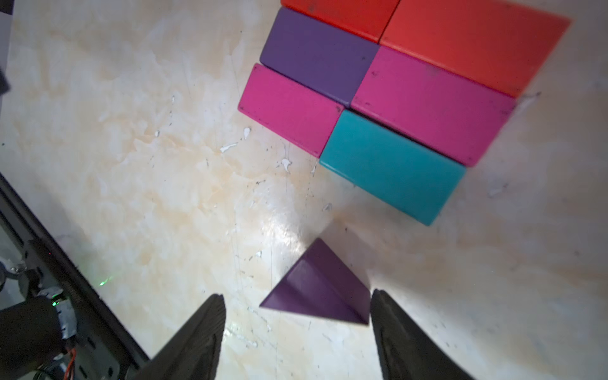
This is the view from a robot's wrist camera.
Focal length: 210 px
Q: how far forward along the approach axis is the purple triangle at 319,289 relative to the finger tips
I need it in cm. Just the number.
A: 0.9
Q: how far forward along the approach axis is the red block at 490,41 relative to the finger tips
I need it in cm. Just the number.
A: 3.9
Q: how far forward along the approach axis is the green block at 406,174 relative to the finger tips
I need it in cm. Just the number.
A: 2.9
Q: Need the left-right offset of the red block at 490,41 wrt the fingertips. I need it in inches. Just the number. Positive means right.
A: 3.1
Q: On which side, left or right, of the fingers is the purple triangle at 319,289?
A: right
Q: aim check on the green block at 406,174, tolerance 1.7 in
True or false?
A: False
